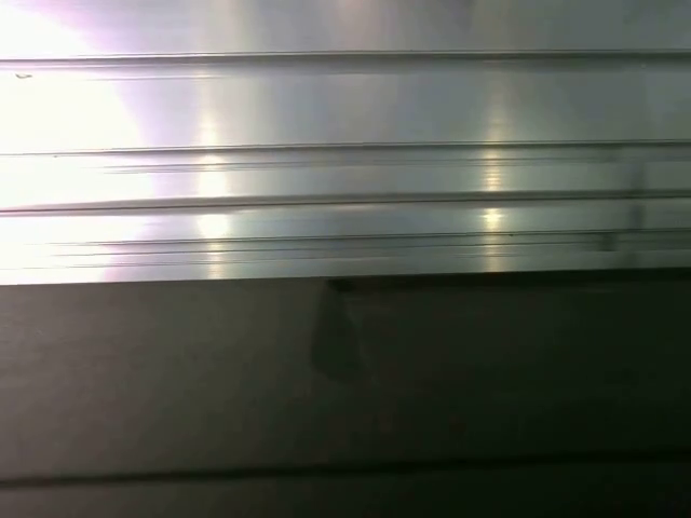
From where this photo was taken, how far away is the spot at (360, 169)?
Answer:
Roughly 20.9 cm from the viewpoint.
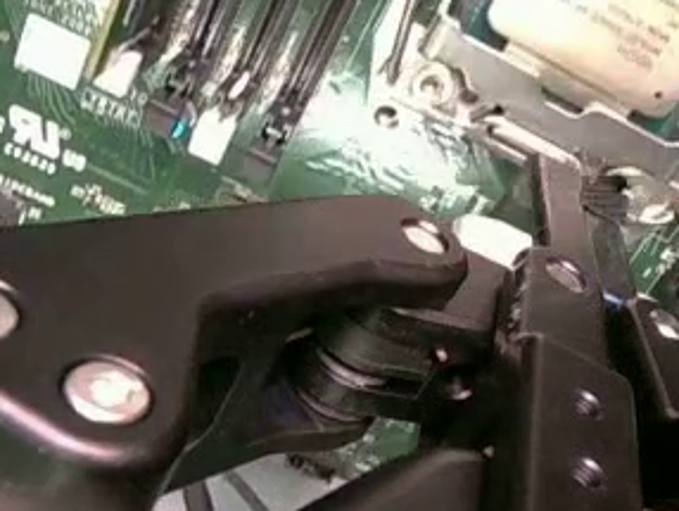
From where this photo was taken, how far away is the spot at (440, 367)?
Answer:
Roughly 11.4 cm from the viewpoint.
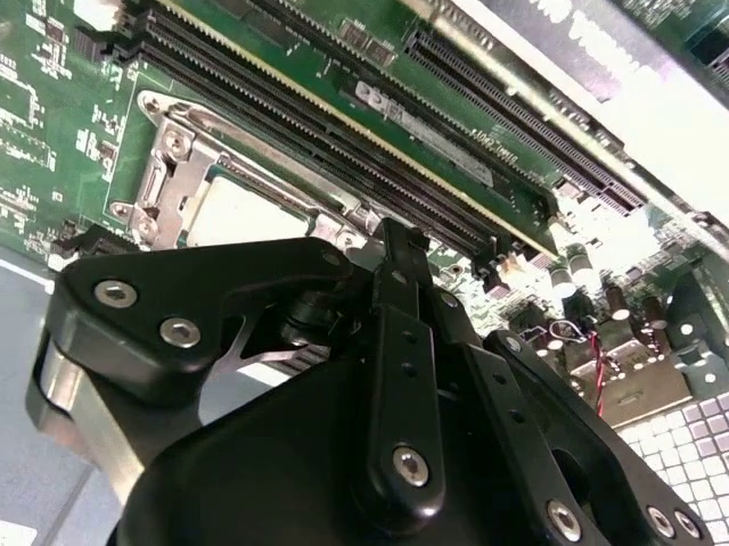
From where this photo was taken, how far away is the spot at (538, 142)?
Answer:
Roughly 13.1 cm from the viewpoint.
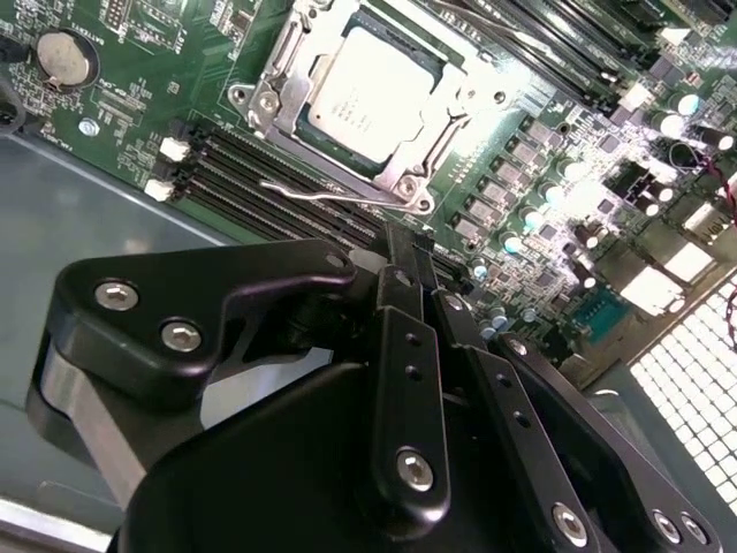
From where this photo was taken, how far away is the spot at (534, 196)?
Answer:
Roughly 21.1 cm from the viewpoint.
